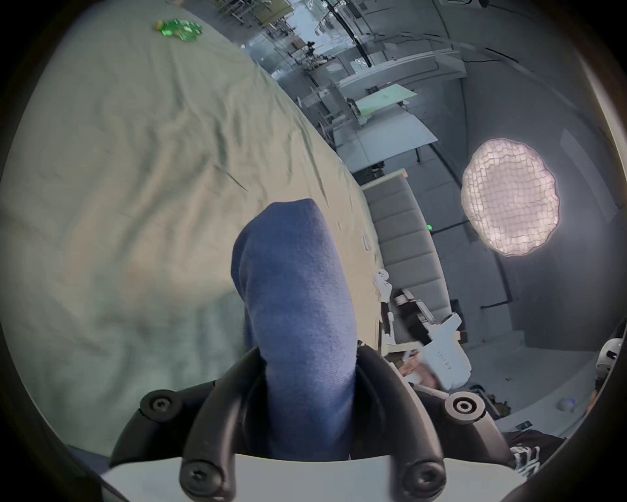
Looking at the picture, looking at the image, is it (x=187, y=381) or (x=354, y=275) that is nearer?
(x=187, y=381)

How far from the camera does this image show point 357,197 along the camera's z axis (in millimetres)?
1135

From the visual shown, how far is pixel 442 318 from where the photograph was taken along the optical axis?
2.747 feet

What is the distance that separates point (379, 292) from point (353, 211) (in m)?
0.420

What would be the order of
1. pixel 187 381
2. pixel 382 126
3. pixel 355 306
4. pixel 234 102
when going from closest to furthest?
1. pixel 187 381
2. pixel 234 102
3. pixel 355 306
4. pixel 382 126

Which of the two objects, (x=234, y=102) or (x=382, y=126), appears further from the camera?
(x=382, y=126)

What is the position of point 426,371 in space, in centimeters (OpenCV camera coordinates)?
(23.5, 24.9, 29.0)

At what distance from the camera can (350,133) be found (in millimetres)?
3385

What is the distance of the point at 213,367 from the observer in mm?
167

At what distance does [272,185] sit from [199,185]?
185 mm

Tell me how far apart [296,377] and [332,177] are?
834 mm

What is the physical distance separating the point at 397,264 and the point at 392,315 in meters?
0.322

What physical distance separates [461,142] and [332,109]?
532.9 centimetres

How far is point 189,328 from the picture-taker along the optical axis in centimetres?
16.2

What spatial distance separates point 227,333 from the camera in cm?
20.0

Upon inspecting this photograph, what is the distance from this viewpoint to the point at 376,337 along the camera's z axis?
679 millimetres

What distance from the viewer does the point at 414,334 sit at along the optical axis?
0.313 meters

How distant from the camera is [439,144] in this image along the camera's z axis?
238.35 inches

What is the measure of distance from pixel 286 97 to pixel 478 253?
6960 millimetres

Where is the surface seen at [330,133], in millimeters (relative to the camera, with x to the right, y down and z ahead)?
(388, -2666, 3657)

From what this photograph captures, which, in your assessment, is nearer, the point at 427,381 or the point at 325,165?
the point at 427,381

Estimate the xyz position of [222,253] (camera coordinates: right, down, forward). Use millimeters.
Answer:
(-122, 2, 232)

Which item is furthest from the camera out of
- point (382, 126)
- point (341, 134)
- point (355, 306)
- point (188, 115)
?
point (341, 134)
